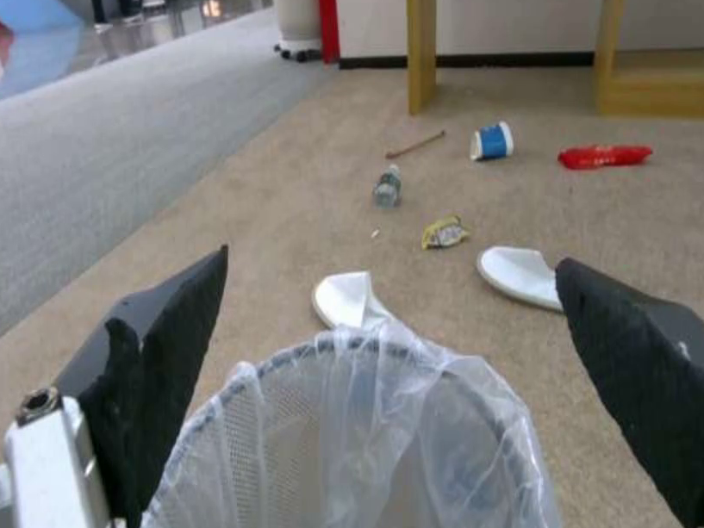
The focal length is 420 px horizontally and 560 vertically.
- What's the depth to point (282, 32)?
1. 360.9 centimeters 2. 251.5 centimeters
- 2.
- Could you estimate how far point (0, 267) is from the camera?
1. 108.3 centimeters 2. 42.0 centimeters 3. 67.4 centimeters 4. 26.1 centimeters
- 1.
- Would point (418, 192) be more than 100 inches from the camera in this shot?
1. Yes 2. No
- 2.
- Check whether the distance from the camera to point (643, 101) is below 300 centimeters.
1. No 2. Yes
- 2.
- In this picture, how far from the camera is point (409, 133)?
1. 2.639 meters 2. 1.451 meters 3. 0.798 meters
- 2.
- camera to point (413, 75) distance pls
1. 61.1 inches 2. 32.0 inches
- 1.
